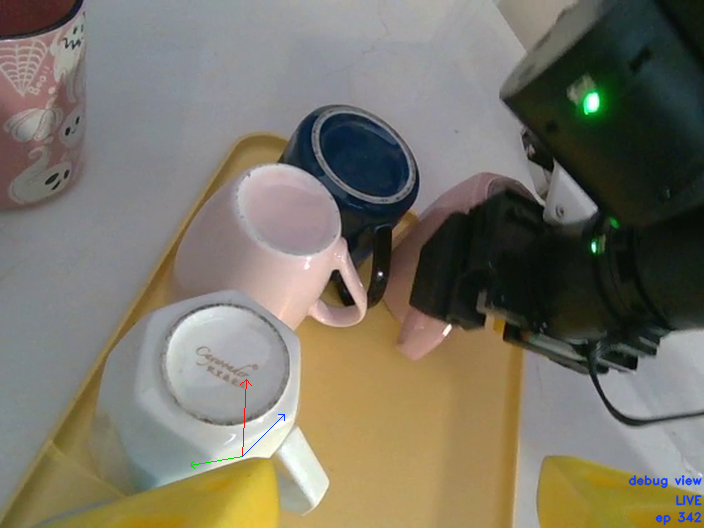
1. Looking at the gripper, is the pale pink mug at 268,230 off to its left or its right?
left
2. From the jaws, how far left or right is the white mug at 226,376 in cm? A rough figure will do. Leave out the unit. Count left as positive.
7
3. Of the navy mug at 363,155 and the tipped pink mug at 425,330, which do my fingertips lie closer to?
tipped pink mug
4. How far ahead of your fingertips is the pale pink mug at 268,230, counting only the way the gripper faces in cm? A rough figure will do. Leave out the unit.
14
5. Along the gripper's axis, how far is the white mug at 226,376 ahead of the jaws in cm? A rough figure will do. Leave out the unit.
8
